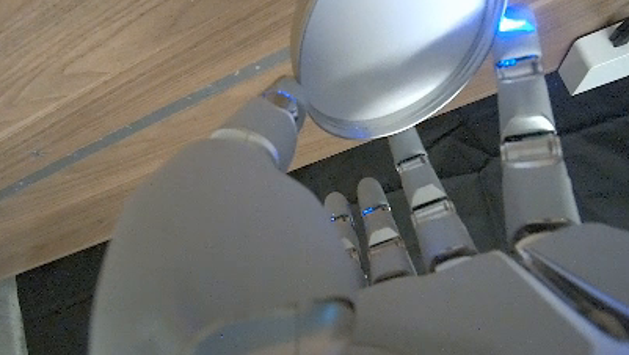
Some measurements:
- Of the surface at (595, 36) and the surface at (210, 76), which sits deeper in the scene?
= surface at (595, 36)
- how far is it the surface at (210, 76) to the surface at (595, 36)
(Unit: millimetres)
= 506
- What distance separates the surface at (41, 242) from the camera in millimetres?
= 680
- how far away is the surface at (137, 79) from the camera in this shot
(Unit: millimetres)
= 365
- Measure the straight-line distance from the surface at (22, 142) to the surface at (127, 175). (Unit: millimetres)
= 141
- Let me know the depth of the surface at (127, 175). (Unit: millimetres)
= 528
